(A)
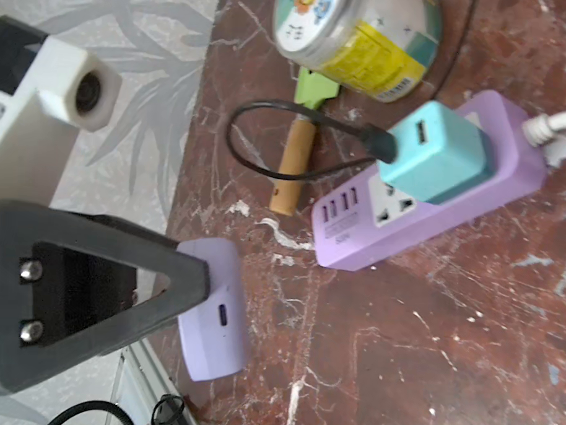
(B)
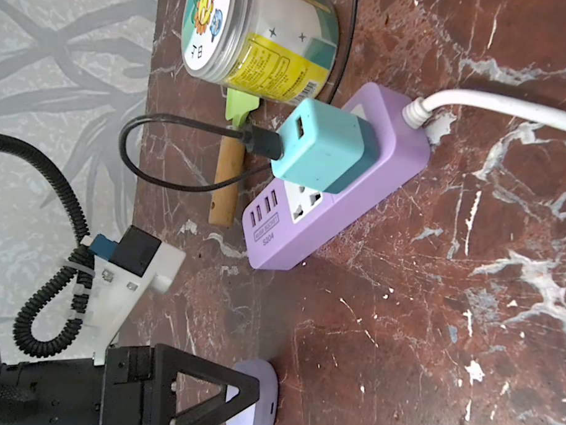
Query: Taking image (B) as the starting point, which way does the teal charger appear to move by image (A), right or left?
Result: right
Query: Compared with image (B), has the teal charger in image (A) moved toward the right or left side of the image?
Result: right
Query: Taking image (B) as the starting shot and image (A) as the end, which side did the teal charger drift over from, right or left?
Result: left
